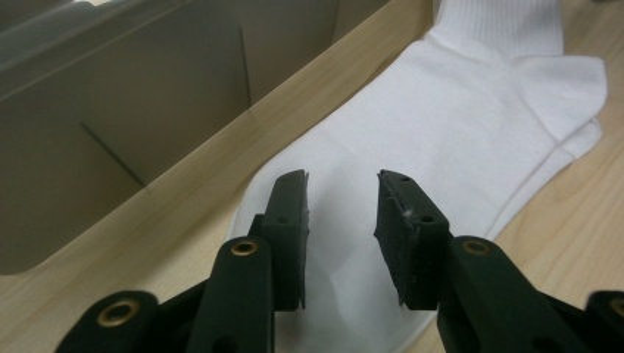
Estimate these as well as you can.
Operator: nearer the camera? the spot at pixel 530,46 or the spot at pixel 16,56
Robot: It looks like the spot at pixel 16,56 is nearer.
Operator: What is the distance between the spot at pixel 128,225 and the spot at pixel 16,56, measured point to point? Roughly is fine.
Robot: approx 80 millimetres
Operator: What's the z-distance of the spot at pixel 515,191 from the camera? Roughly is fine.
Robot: 133 millimetres from the camera.
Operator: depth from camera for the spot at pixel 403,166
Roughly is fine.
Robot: It's 134 millimetres away.
